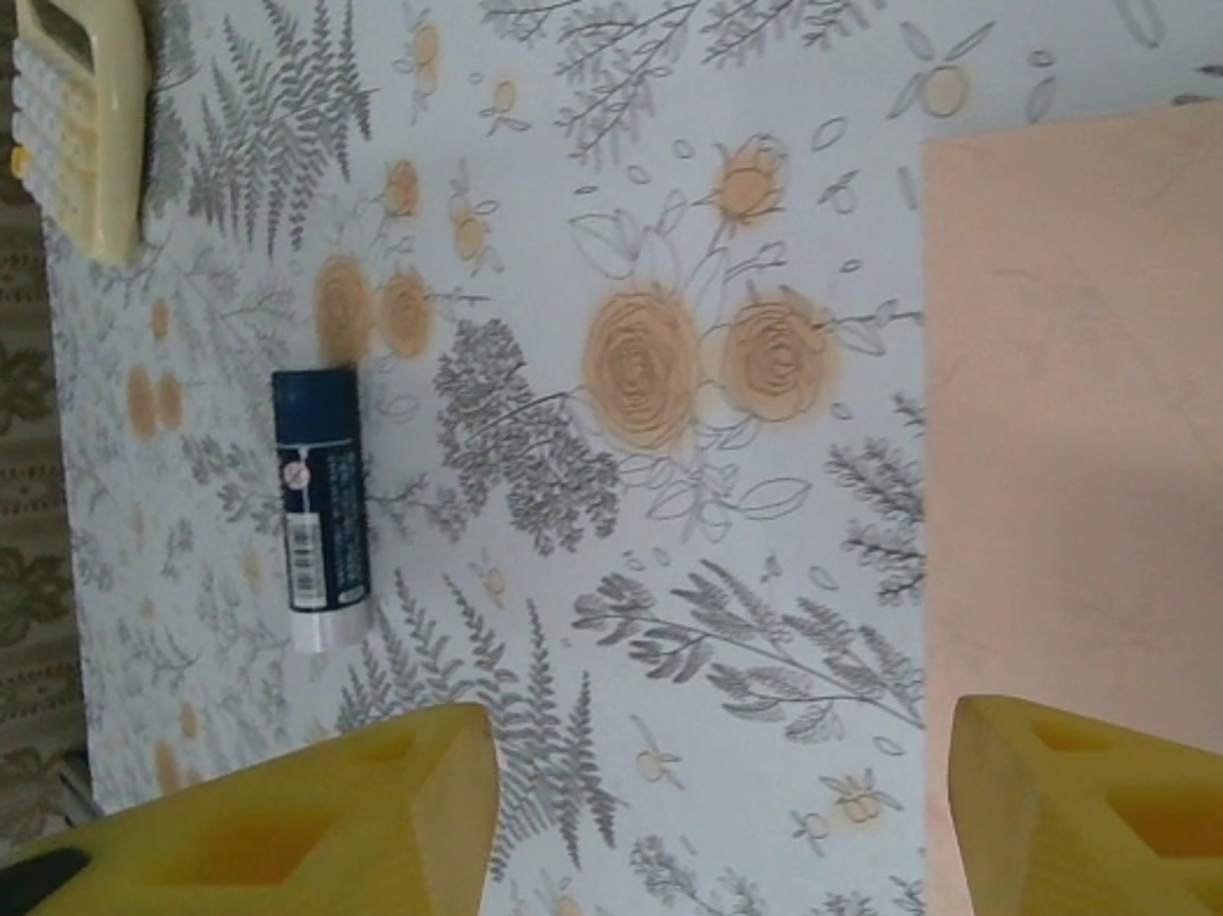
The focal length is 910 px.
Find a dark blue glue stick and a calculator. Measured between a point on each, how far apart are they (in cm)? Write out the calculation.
Dark blue glue stick: pixel (320, 455), depth ≈ 30.4 cm
Calculator: pixel (82, 78), depth ≈ 41.2 cm
Gap in the image plane ≈ 22.8 cm
Depth gap = 41.2 - 30.4 = 10.8 cm
Distance = sqrt(gap in the image plane^2 + depth gap^2) = sqrt(22.8^2 + 10.8^2) = 25.2 cm
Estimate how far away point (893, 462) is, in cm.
18.3
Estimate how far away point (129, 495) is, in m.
0.483
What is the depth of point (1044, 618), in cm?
16.4
